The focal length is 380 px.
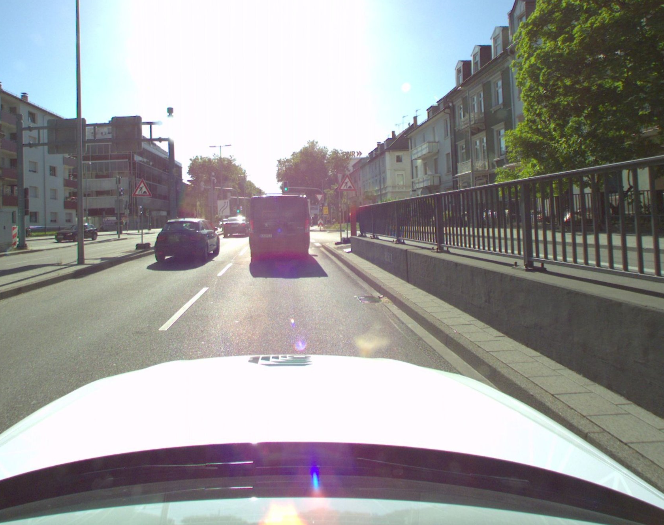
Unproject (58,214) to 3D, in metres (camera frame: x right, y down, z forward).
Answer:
(-33.09, -5.52, 41.69)

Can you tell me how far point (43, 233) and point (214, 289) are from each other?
3933 cm

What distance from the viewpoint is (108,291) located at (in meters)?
7.35

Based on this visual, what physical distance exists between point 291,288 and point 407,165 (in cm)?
5746

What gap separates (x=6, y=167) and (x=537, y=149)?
4586 centimetres

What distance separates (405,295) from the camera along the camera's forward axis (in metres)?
6.62

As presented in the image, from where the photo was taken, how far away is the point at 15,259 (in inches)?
595

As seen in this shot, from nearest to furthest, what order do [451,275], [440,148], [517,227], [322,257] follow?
[517,227] < [451,275] < [322,257] < [440,148]

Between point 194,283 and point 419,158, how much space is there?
4203cm

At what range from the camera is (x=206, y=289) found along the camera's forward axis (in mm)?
7625

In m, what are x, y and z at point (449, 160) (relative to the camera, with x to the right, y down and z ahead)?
(11.61, -10.28, 39.90)

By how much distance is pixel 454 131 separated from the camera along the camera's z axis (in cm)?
3739

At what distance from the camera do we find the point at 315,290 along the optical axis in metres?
7.84

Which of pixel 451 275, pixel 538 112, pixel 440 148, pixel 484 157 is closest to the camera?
pixel 451 275

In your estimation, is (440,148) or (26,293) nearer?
(26,293)

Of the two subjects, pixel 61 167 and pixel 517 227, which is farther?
pixel 61 167

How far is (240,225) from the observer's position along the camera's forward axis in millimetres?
26166

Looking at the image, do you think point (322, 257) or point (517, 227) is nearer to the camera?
point (517, 227)

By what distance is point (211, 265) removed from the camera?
1142 centimetres

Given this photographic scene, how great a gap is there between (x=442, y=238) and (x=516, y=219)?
7.07ft

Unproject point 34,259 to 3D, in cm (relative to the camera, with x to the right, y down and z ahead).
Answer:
(-1254, -3, 1460)

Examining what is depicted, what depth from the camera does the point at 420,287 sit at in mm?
7162

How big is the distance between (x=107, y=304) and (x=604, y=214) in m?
6.79
